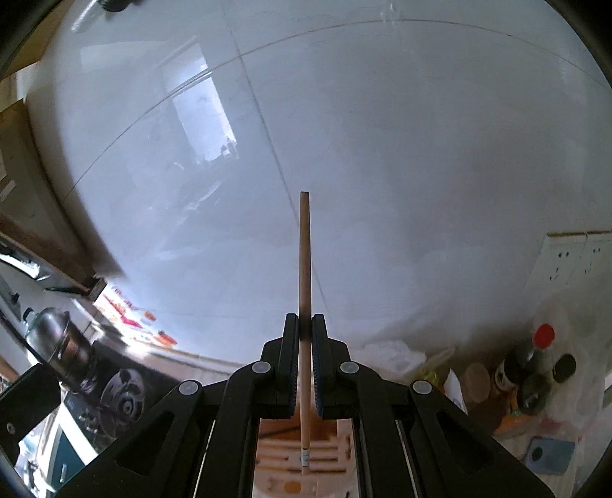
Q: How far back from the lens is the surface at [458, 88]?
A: I'd say 9.9 centimetres.
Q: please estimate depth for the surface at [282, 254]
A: 23.2 centimetres, roughly.
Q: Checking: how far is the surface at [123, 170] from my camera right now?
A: About 19.1 centimetres from the camera.
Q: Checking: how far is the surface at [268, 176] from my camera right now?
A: Estimated at 17.7 centimetres.
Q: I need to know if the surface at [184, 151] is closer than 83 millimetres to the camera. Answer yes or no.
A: No
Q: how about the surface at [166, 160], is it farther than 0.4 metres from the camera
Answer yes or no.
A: No
